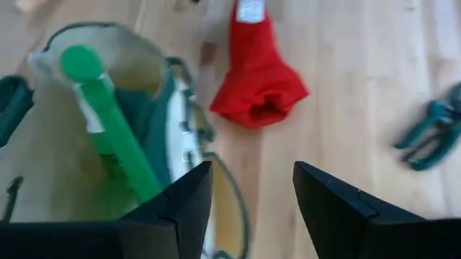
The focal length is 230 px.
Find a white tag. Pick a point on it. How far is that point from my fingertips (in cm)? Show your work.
Where the fingertips would meet: at (257, 169), depth ≈ 10.9 cm
White tag: at (250, 10), depth ≈ 24.4 cm
Ahead = object depth − fingertip depth = 24.4 − 10.9 = 13.5 cm
Right of the fingertips ≈ 0.6 cm
Down from the fingertips ≈ -14.4 cm
Distance = √(ahead² + right² + down²) = √(13.5² + 0.6² + (-14.4)²) = 19.7 cm
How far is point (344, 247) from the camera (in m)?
0.07
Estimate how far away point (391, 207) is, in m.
0.06
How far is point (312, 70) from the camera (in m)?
0.31
